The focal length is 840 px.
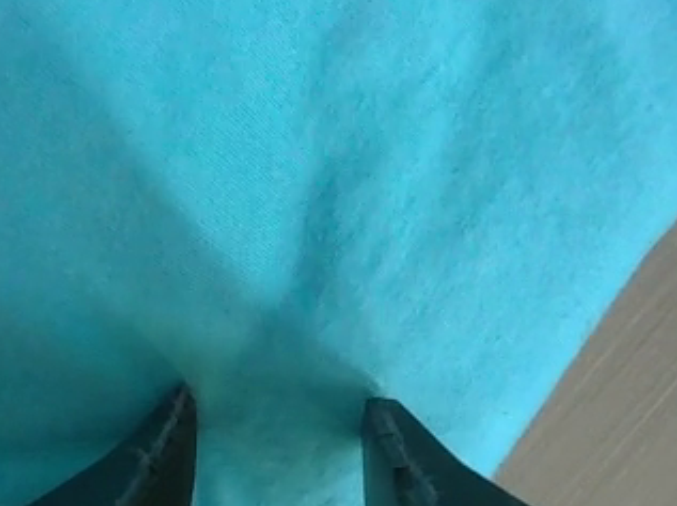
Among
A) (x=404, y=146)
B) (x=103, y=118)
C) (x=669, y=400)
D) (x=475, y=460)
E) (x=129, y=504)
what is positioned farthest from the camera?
(x=669, y=400)

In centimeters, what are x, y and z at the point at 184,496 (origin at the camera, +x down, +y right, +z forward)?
(3.7, -2.3, 12.3)

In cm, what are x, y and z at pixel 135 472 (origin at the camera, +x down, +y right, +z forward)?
(2.7, -2.5, 10.1)

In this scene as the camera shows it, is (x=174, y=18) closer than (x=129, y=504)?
No

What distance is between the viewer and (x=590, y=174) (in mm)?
150

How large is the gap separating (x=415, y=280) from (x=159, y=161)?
0.05 metres

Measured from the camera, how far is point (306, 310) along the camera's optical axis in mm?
135

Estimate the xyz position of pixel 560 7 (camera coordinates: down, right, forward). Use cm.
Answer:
(-4.0, 3.6, 14.0)

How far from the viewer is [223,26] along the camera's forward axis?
11.6cm

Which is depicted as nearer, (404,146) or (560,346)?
(404,146)

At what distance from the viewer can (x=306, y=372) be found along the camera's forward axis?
14.0 cm

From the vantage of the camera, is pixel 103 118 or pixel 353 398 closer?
pixel 103 118

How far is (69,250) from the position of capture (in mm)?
116

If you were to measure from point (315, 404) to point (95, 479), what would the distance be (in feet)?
0.17

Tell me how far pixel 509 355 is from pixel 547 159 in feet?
0.12

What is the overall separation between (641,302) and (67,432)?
0.16m

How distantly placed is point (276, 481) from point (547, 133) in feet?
0.25

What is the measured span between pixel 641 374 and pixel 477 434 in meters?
0.10

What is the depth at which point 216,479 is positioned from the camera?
14.3cm

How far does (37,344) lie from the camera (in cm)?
11.9

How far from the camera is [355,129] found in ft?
0.42

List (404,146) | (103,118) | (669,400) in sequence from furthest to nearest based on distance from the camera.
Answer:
(669,400) > (404,146) > (103,118)

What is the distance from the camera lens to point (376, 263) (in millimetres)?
136
